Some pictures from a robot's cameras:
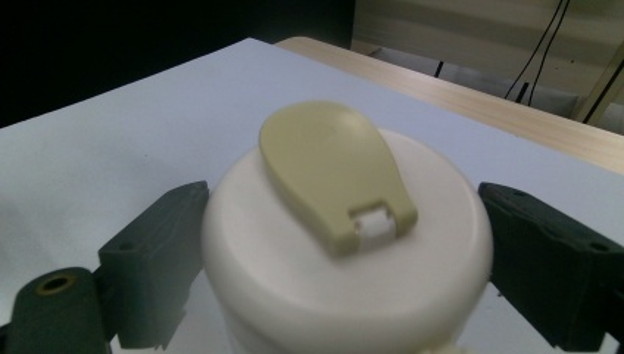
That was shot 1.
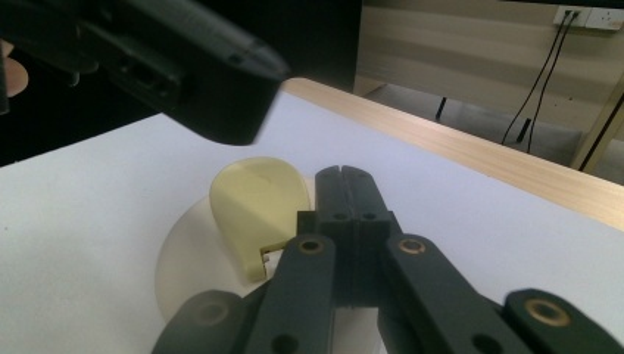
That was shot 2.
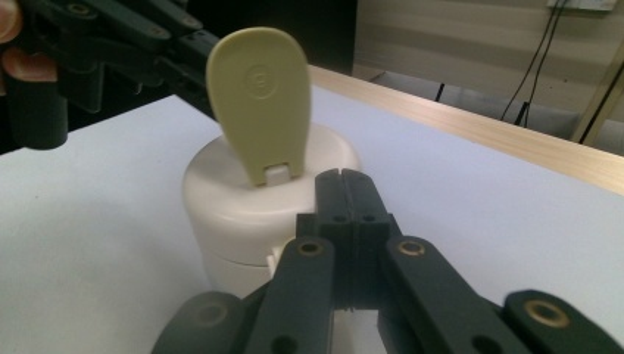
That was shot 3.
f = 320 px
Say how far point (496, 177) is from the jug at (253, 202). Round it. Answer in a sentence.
It comes to 26 centimeters.
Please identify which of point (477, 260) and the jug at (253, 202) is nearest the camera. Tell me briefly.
Going with the jug at (253, 202).
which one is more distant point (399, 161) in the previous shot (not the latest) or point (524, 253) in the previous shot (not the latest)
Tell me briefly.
Point (399, 161) in the previous shot (not the latest), I'd say.
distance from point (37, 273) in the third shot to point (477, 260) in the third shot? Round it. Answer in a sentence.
That's roughly 32 centimeters.
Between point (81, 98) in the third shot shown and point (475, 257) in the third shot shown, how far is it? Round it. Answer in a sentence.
My estimate is 25 centimeters.
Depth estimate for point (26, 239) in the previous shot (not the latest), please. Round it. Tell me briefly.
Maybe 27 centimeters.
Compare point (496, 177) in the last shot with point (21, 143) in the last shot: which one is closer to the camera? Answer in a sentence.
Point (21, 143) in the last shot is closest.
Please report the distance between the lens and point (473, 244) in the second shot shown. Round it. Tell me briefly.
Estimated at 24 centimeters.
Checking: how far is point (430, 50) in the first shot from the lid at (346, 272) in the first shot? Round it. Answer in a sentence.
They're about 154 centimeters apart.
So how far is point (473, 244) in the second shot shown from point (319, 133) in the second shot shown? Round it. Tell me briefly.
About 21 centimeters.
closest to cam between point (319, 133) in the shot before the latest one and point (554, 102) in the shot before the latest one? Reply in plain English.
Point (319, 133) in the shot before the latest one, it seems.
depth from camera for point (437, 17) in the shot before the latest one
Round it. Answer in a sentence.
It's 129 centimeters away.
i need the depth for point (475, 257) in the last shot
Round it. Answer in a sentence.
It's 23 centimeters away.
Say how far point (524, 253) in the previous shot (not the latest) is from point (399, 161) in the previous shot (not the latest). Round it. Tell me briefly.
Approximately 14 centimeters.
